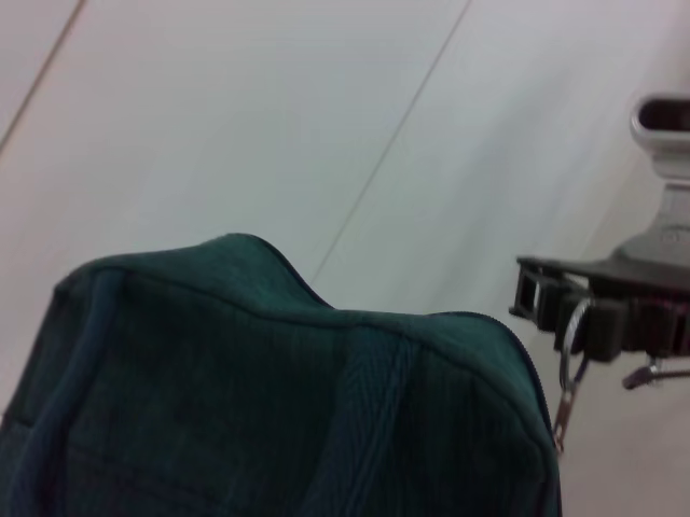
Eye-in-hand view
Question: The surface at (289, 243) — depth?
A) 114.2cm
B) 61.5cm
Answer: B)

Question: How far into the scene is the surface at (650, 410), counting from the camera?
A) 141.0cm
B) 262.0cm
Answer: A)

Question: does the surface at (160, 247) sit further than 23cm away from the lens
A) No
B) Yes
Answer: B)

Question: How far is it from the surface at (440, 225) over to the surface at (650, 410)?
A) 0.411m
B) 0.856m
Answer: B)

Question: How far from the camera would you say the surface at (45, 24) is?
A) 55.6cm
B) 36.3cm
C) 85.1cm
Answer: B)

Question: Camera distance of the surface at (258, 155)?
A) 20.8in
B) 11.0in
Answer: A)

